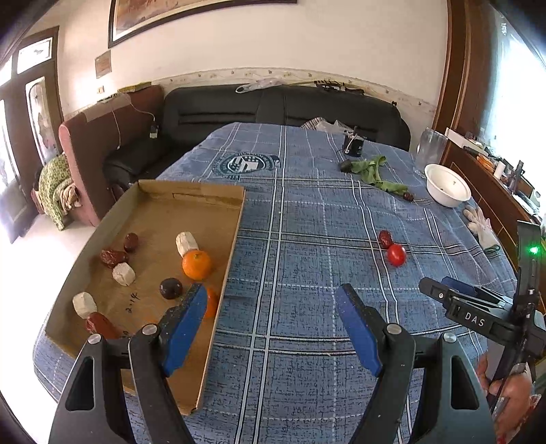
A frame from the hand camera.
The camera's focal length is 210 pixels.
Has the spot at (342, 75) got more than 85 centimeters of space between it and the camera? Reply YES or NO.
YES

